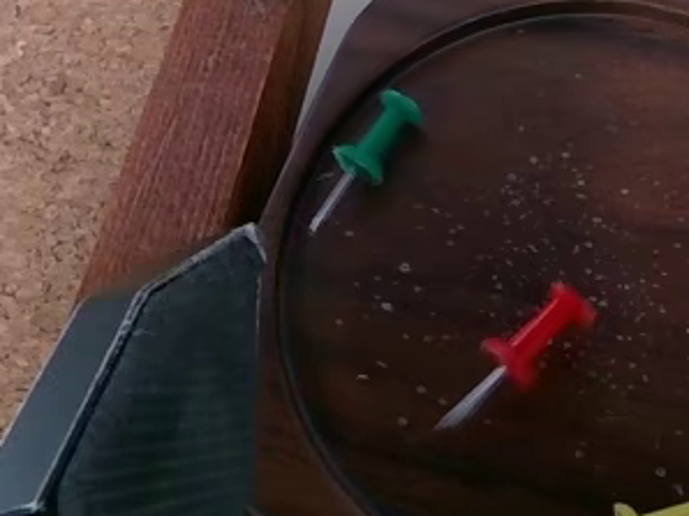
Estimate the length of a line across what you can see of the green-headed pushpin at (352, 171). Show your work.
Real size ≈ 2.4 cm
Edges: (312, 218), (412, 103)
Apparent size = √((412 - 312)² + (218 - 103)²) = 152 px
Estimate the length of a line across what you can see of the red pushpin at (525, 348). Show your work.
Real size ≈ 2.9 cm
Edges: (434, 428), (583, 299)
Apparent size = √((583 - 434)² + (428 - 299)²) = 197 px
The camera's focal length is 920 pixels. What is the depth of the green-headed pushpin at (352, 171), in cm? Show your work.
Distance = focal length × real size / apparent size = 920 × 2.4 / 152 = 14.5 cm
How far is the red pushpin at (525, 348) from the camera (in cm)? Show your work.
Distance = focal length × real size / apparent size = 920 × 2.9 / 197 = 13.5 cm
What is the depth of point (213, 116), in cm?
14.6
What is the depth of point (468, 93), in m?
0.153
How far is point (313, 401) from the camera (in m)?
0.134
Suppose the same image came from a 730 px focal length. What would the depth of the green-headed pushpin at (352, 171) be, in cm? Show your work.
Distance = focal length × real size / apparent size = 730 × 2.4 / 152 = 11.5 cm
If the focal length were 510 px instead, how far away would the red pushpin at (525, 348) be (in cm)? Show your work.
Distance = focal length × real size / apparent size = 510 × 2.9 / 197 = 7.5 cm
